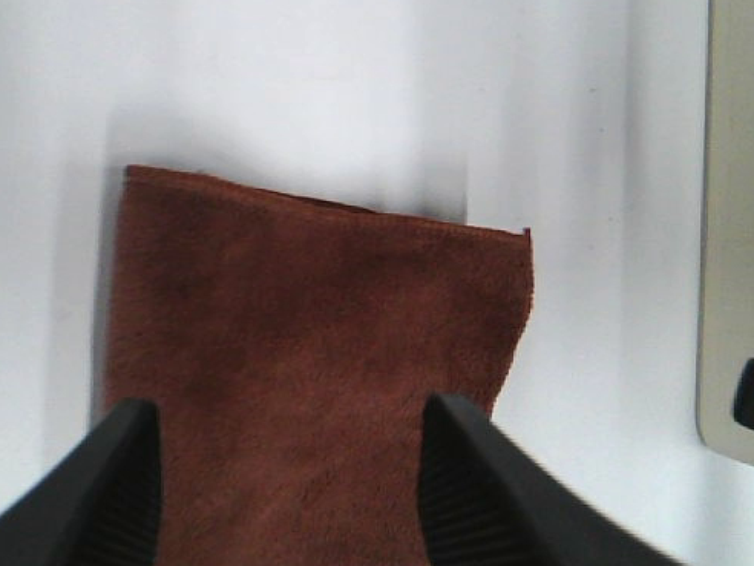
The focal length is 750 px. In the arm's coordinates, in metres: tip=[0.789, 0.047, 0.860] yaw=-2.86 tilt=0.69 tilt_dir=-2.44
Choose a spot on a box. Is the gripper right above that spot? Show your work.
Box: pixel (744, 226)
Going straight down, the gripper lands at: (15, 322)
Offset right in the image ≈ 0.393 m
Offset up in the image ≈ 0.022 m
Image right, in the arm's axes = (cos(yaw), sin(yaw)) = (cos(-2.86), sin(-2.86)) = (-0.961, -0.278)
Image up, in the arm's axes = (-sin(yaw), cos(yaw)) = (0.278, -0.961)
Move = offset right · image right + offset up · image up = 0.393 · (-0.961, -0.278) + 0.022 · (0.278, -0.961) = (-0.372, -0.130) m
New position = tip + move = (0.789, 0.047) + (-0.372, -0.130) = (0.417, -0.083) m
Distance to move = √((-0.372)² + (-0.130)²) = 0.394 m
Lined up (within 0.02 m)? 0.394 ≥ 0.02, so no
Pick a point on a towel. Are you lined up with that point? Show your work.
Towel: pixel (321, 335)
Going straight down, the gripper lands at: (15, 322)
Offset right in the image ≈ 0.104 m
Offset up in the image ≈ -0.014 m
Image right, in the arm's axes = (cos(yaw), sin(yaw)) = (cos(-2.86), sin(-2.86)) = (-0.961, -0.278)
Image up, in the arm's axes = (-sin(yaw), cos(yaw)) = (0.278, -0.961)
Move = offset right · image right + offset up · image up = 0.104 · (-0.961, -0.278) + (-0.014) · (0.278, -0.961) = (-0.104, -0.015) m
New position = tip + move = (0.789, 0.047) + (-0.104, -0.015) = (0.685, 0.032) m
Distance to move = √((-0.104)² + (-0.015)²) = 0.105 m
Lined up (within 0.02 m)? 0.105 ≥ 0.02, so no
